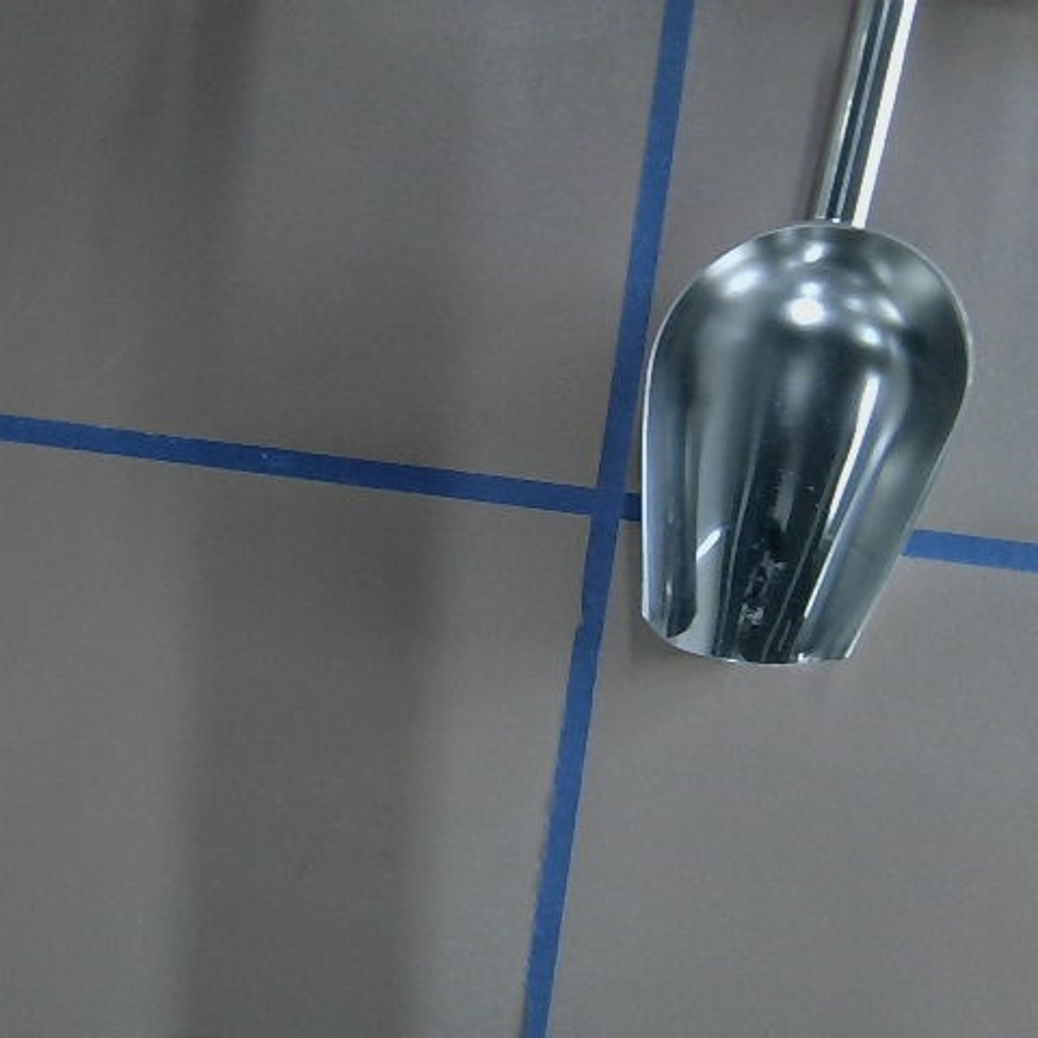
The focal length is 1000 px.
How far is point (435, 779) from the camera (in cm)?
37.0
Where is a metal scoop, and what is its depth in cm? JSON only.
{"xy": [809, 366], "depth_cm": 31.2}
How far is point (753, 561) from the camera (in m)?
0.33
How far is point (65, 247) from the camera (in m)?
0.38
